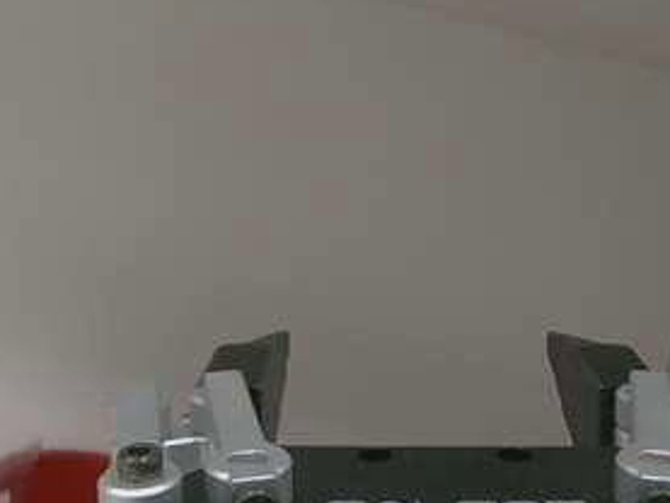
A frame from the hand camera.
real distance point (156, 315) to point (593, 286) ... 19cm
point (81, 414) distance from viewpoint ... 42cm
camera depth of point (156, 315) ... 42cm
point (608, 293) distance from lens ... 42cm
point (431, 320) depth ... 42cm
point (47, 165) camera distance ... 42cm
